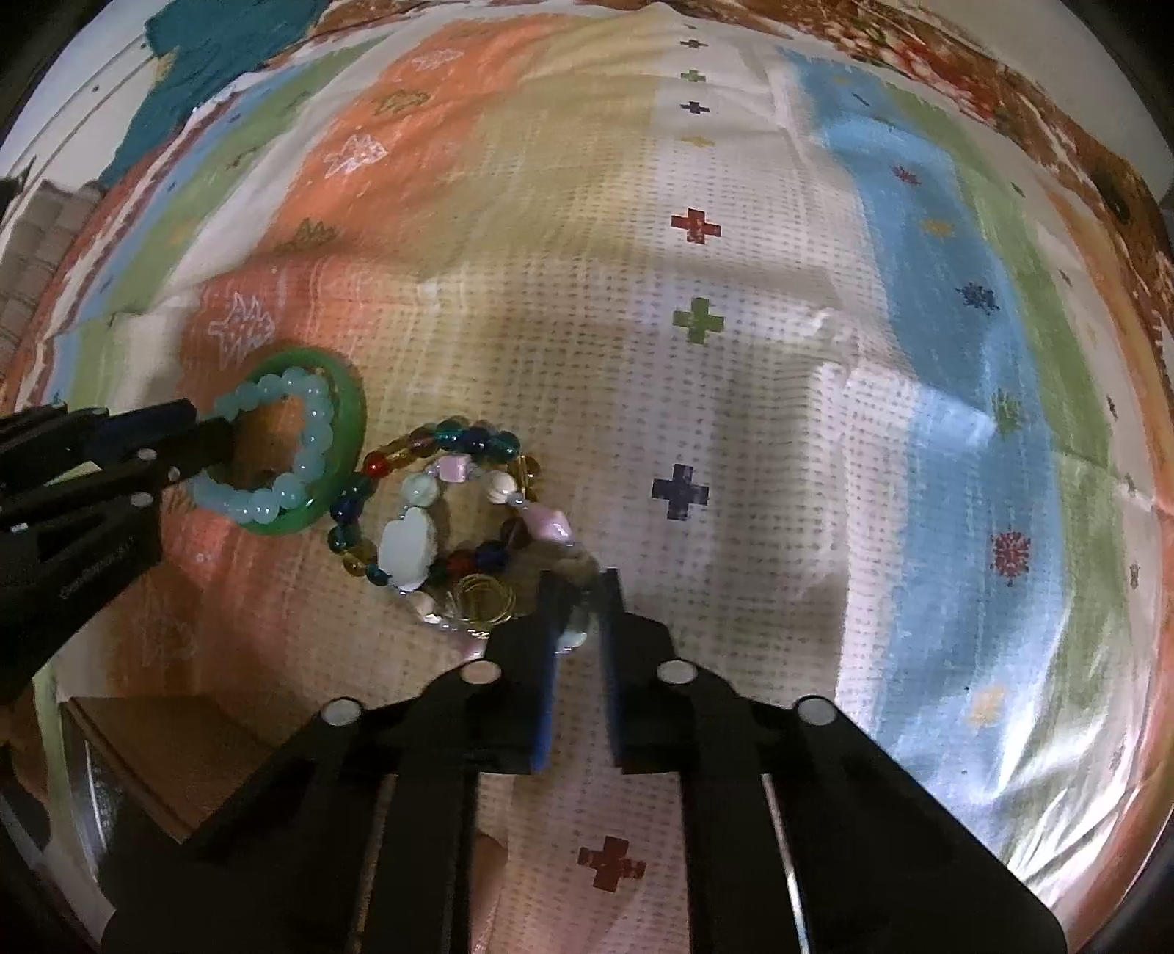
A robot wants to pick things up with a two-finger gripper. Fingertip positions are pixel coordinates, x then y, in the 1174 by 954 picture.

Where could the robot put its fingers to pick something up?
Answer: [[348, 517], [495, 534]]

